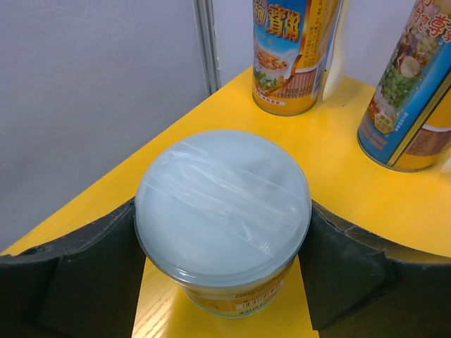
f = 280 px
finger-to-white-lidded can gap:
4.1 cm
